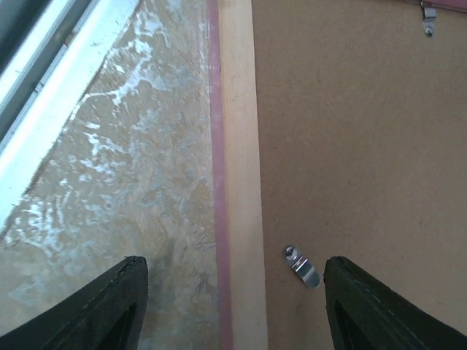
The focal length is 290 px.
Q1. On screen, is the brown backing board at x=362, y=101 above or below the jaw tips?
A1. Above

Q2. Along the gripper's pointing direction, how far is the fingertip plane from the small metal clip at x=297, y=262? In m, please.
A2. 0.031 meters

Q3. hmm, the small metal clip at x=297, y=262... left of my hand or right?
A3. Right

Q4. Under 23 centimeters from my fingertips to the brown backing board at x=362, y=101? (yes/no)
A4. Yes

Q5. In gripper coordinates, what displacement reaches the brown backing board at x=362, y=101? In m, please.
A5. Right: 0.067 meters, up: 0.040 meters, forward: 0.083 meters

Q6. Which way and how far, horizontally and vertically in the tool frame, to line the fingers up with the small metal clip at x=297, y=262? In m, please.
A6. Right: 0.029 meters, down: 0.025 meters

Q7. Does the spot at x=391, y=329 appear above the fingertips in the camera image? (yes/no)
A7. No

